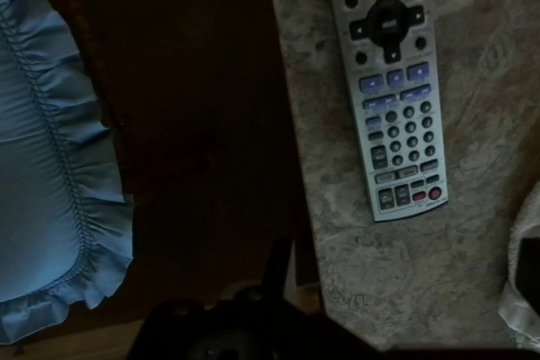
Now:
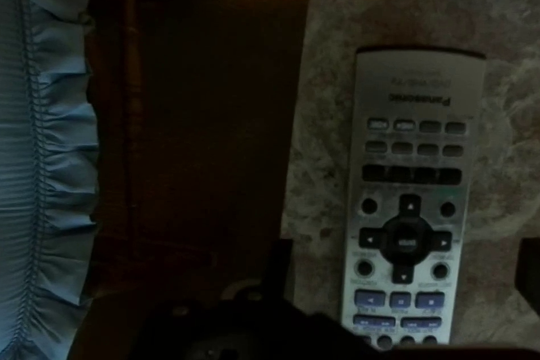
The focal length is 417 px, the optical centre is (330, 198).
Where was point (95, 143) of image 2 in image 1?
[76, 51]
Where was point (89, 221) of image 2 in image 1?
[102, 127]
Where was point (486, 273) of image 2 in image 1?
[457, 42]
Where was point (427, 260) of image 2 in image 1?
[408, 35]
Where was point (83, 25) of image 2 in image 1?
out of view
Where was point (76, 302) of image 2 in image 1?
[121, 199]
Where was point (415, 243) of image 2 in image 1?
[396, 23]
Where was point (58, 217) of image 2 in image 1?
[73, 131]
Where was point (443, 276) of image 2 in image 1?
[424, 46]
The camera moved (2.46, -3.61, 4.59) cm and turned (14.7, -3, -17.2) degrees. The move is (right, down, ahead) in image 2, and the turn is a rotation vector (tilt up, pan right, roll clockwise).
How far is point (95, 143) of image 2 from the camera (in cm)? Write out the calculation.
In image 1: (76, 51)
Lens distortion: small
With the camera's turn undone = (76, 51) rotated by (-14.7, 3, 17.2) degrees = (155, 107)
Disparity in x = 155 − 95 = 60 px
Pixels from centre = 155 − 330 = -175 px
Depth = (focal length × move right − pixels from centre × move ahead) ÷ disparity = (417 × 2.46 − (-175) × 4.59) ÷ 60 = (1025.82 − (-803.25)) ÷ 60 = 1829.07 ÷ 60 = 30.5 cm
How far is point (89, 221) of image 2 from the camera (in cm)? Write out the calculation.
In image 1: (102, 127)
Lens distortion: small
With the camera's turn undone = (102, 127) rotated by (-14.7, 3, 17.2) degrees = (149, 176)
Disparity in x = 149 − 89 = 60 px
Pixels from centre = 149 − 330 = -181 px
Depth = (focal length × move right − pixels from centre × move ahead) ÷ disparity = (417 × 2.46 − (-181) × 4.59) ÷ 60 = (1025.82 − (-830.79)) ÷ 60 = 1856.61 ÷ 60 = 30.9 cm
